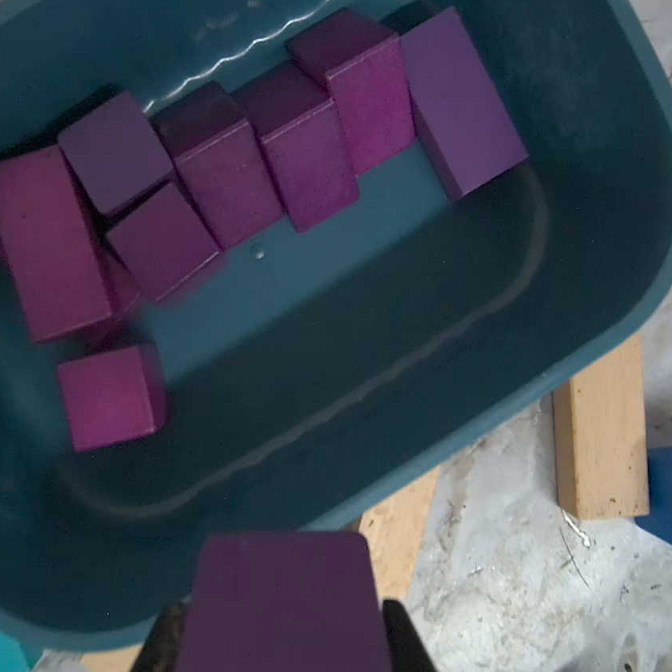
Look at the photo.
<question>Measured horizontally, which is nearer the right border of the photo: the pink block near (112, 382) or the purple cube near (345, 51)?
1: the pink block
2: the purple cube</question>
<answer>2</answer>
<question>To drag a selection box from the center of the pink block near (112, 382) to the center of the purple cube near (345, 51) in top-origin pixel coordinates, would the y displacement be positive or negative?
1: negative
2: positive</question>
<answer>1</answer>
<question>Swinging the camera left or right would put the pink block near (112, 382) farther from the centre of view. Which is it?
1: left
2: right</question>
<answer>2</answer>
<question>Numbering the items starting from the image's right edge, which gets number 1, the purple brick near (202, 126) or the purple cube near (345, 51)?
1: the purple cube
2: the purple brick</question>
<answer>1</answer>
